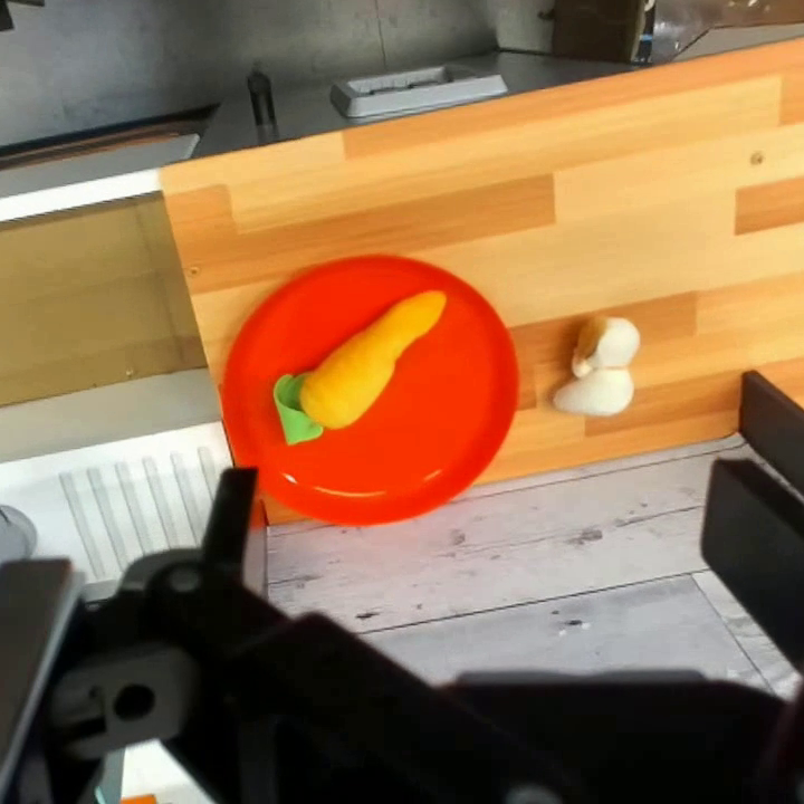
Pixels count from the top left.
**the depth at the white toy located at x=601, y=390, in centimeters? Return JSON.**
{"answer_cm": 54.1}

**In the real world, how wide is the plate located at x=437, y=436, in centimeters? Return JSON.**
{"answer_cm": 19.5}

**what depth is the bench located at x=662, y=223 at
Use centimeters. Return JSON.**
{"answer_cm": 51.8}

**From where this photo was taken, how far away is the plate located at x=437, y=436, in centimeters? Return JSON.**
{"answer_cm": 55.4}

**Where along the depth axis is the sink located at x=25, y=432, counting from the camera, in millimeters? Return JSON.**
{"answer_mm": 588}

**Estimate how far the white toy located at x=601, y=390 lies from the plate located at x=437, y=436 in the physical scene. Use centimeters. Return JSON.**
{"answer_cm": 11.2}

